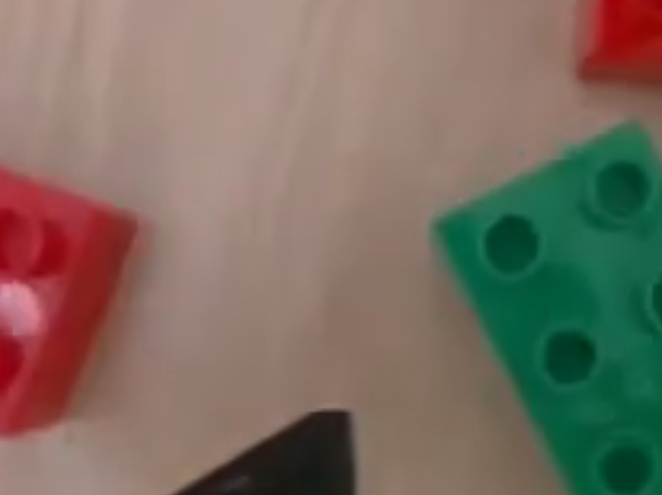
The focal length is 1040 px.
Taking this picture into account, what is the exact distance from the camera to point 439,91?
0.15m

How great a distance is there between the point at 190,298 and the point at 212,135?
0.93 inches

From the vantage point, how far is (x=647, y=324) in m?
0.13

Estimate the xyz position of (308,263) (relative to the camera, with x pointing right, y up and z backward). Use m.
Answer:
(-0.002, -0.002, -0.153)

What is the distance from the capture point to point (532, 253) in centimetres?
13.5

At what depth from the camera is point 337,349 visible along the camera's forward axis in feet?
0.50

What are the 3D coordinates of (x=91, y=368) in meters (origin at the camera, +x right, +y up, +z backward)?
(-0.033, -0.017, -0.155)

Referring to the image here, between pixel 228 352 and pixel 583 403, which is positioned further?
pixel 228 352

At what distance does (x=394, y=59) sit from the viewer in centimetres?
15.4

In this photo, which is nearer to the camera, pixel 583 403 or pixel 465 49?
pixel 583 403

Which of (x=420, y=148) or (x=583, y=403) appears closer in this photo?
(x=583, y=403)

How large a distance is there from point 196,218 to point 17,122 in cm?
2.8

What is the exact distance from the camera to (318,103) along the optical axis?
0.506ft

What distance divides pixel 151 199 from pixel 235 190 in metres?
0.01

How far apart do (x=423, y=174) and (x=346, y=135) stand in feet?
0.04

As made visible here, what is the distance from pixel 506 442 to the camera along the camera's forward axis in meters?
0.15

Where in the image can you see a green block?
(641, 375)

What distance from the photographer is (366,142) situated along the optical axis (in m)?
0.15
